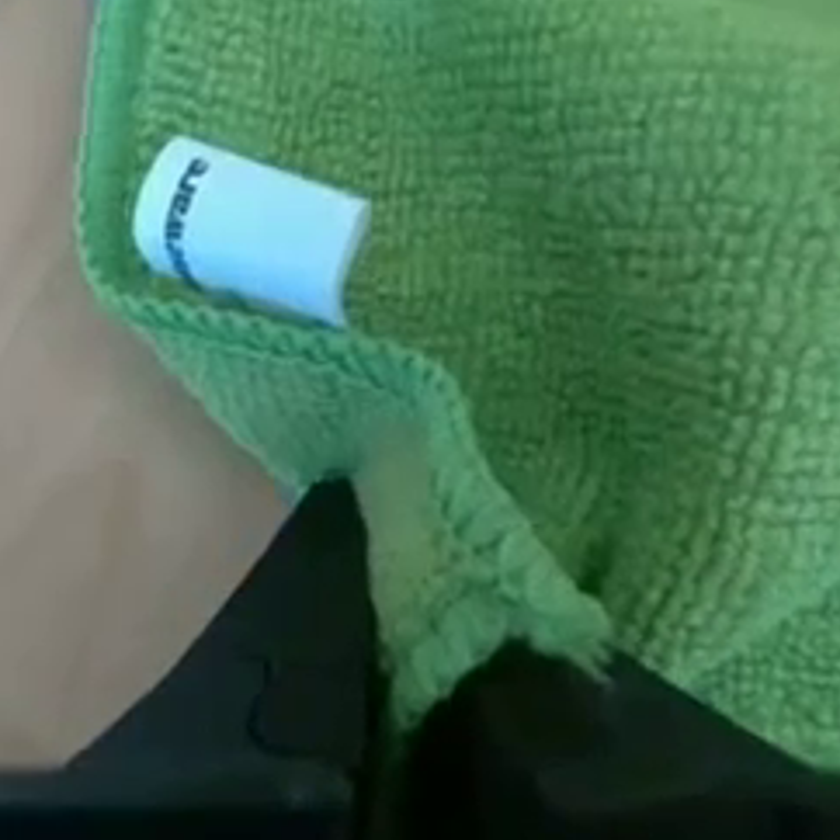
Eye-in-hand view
Question: Placing a thin print of this photo face up on a lightbox and looking down, which side would the small white tag @ (248, 230) appear on: right or left?
Answer: Left

Question: Stitching this image onto the left end of a panorama, would the small white tag @ (248, 230) sit nearer the stitch line than the far edge?
Answer: No

